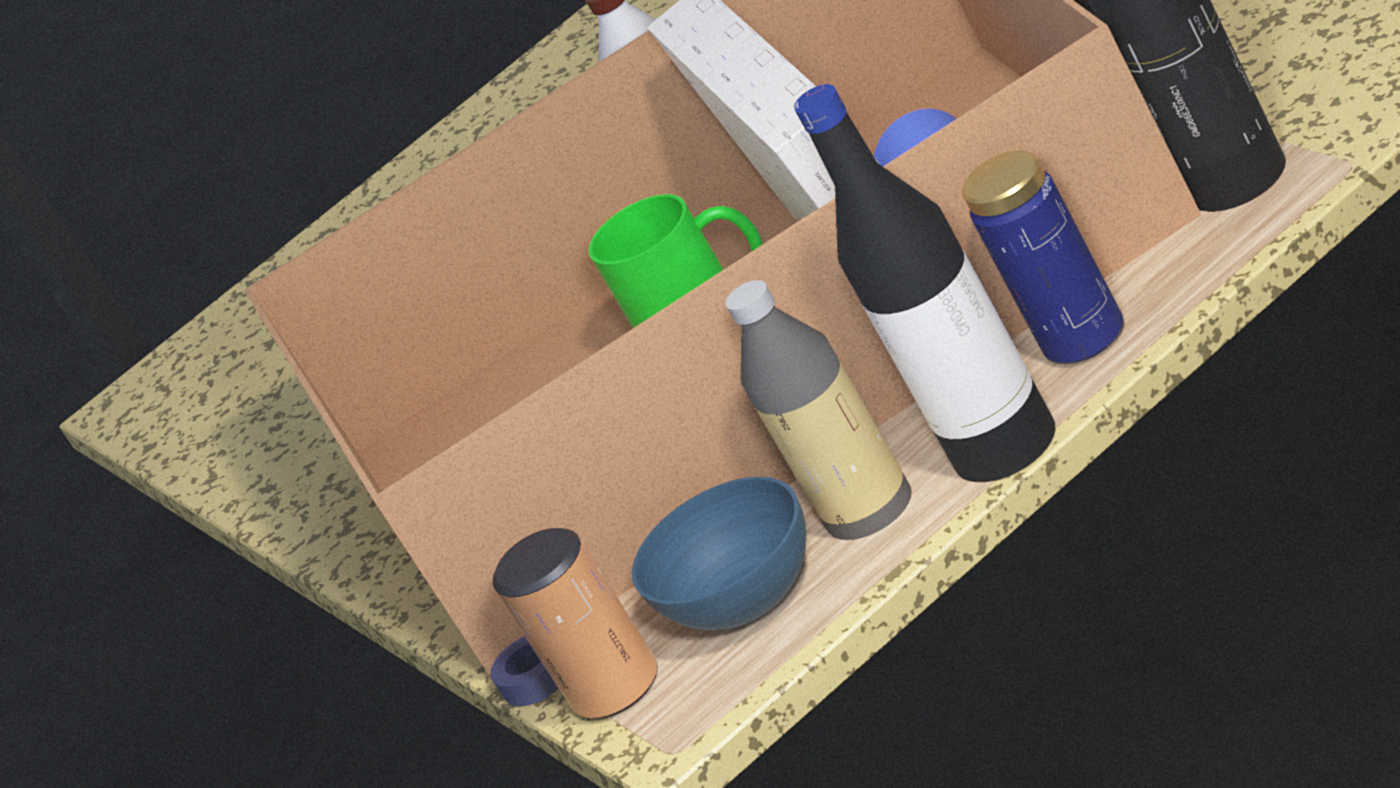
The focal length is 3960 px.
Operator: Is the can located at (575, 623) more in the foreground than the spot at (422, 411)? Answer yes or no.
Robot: yes
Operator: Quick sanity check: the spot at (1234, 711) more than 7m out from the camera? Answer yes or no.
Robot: no
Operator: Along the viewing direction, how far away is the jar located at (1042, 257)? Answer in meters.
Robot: 2.69m
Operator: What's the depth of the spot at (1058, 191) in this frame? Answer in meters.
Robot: 2.69m
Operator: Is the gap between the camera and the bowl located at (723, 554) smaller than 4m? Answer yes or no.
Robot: yes
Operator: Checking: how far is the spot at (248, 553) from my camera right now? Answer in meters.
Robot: 3.10m
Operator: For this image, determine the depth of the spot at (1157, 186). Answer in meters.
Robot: 2.79m
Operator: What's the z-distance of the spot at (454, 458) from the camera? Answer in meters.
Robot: 2.70m
